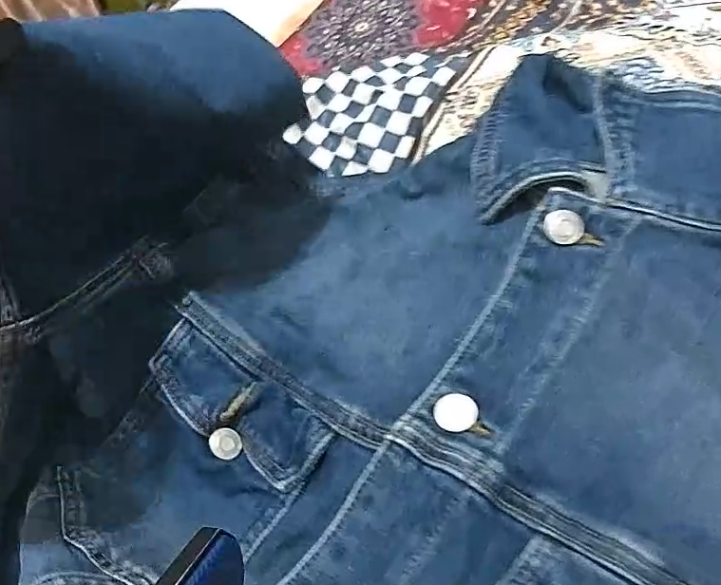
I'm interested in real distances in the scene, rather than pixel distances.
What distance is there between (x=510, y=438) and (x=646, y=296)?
0.285 feet

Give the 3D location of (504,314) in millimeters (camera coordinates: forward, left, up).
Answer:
(257, -65, -10)

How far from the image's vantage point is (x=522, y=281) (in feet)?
0.859

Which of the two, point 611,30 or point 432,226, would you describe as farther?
point 611,30

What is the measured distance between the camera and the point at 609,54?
1.167ft

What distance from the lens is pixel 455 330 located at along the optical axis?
0.868ft

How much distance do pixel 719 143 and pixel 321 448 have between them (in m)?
0.236

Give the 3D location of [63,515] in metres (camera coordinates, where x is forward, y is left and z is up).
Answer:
(0.266, 0.165, -0.110)

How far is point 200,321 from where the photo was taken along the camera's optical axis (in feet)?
1.067

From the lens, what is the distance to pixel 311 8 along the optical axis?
1.931 ft

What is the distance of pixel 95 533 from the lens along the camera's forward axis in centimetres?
25.9

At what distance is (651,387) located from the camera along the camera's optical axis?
0.704 feet

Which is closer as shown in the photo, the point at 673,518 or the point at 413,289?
the point at 673,518

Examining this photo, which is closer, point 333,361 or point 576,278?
point 576,278

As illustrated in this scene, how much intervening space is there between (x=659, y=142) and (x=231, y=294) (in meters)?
0.245

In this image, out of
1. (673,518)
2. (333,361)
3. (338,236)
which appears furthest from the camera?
(338,236)

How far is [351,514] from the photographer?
0.228 metres

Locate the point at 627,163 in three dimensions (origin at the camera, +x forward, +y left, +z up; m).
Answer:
(0.256, -0.126, 0.065)

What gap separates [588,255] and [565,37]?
21.9cm

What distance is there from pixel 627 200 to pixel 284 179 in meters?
0.224

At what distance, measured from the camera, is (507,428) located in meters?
0.226

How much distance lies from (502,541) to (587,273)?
12.5cm

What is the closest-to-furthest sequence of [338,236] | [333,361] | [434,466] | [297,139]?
[434,466] < [333,361] < [338,236] < [297,139]
